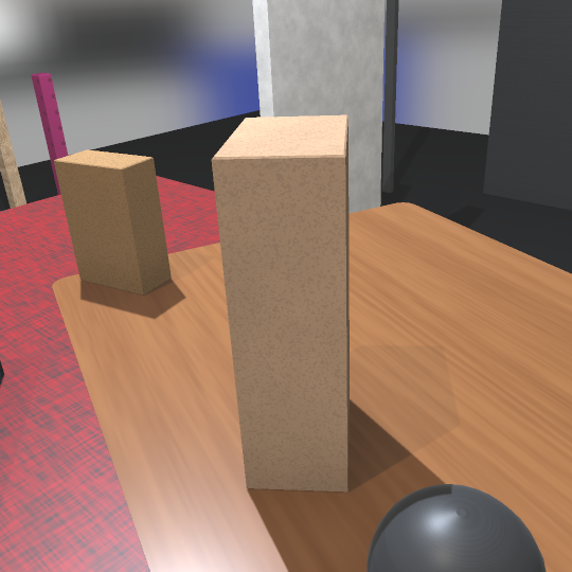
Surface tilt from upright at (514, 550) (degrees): 53
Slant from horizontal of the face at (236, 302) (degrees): 90
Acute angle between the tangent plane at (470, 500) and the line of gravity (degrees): 74
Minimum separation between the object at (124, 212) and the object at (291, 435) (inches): 7.5
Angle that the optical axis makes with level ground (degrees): 26
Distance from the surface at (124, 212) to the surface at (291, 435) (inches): 10.8
